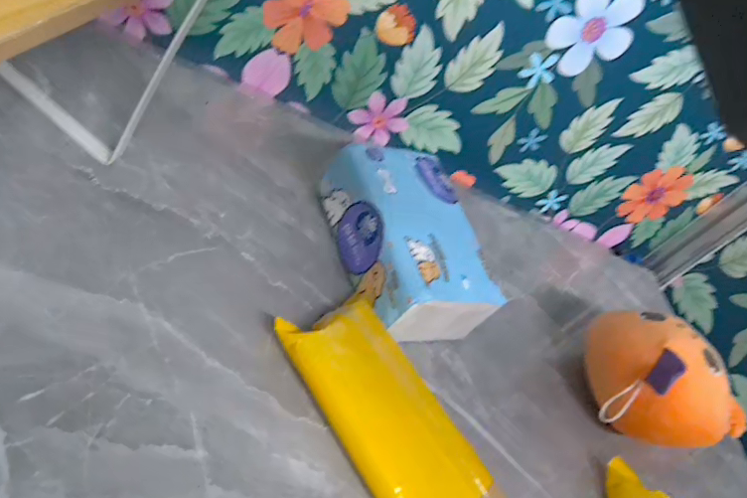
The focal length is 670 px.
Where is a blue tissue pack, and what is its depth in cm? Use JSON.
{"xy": [392, 208], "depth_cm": 47.9}
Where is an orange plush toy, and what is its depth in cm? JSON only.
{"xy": [657, 369], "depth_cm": 51.9}
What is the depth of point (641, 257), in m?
0.892
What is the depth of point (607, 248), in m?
0.868
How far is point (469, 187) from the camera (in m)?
0.718
